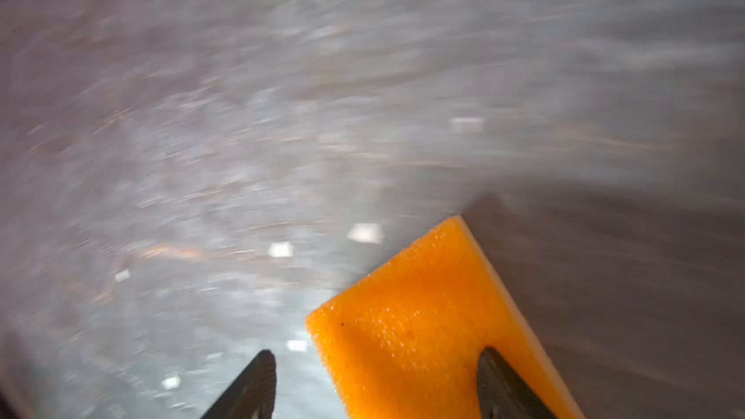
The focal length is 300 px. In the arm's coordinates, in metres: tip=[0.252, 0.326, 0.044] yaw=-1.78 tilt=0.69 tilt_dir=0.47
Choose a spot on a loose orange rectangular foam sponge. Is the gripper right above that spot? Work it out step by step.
Loose orange rectangular foam sponge: at (411, 330)
Going straight down, the gripper lands at: (378, 358)
Gap right in the image ~ 0.011 m
Gap up in the image ~ 0.010 m
Image right, in the arm's axes = (cos(yaw), sin(yaw)) = (cos(-1.78), sin(-1.78)) = (-0.208, -0.978)
Image up, in the arm's axes = (-sin(yaw), cos(yaw)) = (0.978, -0.208)
Move = gap right * image right + gap up * image up = 0.011 * (-0.208, -0.978) + 0.010 * (0.978, -0.208) = (0.007, -0.013) m
New position = tip + move = (0.252, 0.326) + (0.007, -0.013) = (0.259, 0.313) m
Length of the move = sqrt(0.007**2 + (-0.013)**2) = 0.015 m
Lined up (within 0.02 m)? 0.015 < 0.02, so yes
